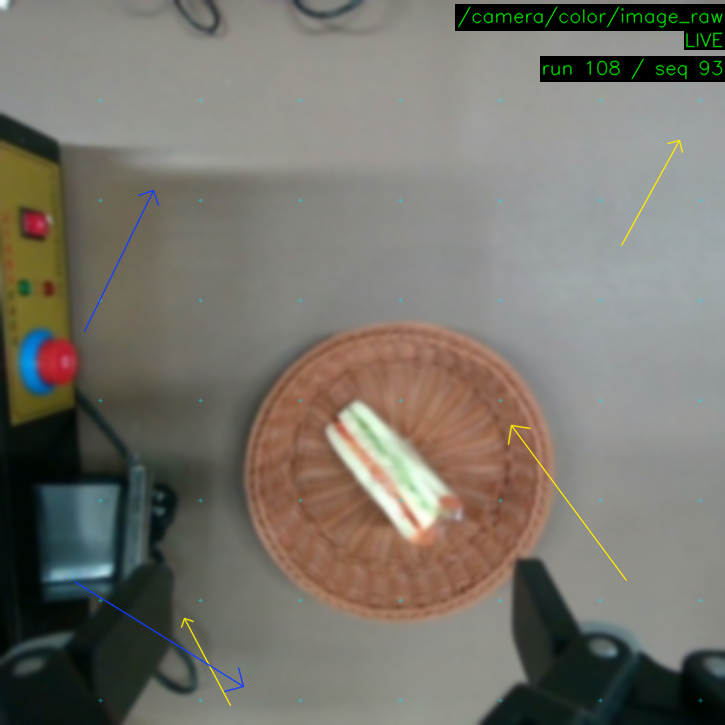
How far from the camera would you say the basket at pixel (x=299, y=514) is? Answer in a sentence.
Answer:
The distance from the camera to the basket at pixel (x=299, y=514) is 23.3 inches.
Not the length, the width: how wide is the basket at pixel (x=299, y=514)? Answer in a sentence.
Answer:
Side to side, the width of the basket at pixel (x=299, y=514) is about 11.6 inches.
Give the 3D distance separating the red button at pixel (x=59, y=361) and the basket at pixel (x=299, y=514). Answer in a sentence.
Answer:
Between the red button at pixel (x=59, y=361) and the basket at pixel (x=299, y=514), the distance is 10.3 inches.
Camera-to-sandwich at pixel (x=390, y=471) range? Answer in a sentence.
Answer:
From the look of it, the sandwich at pixel (x=390, y=471) is 20.3 inches from the camera.
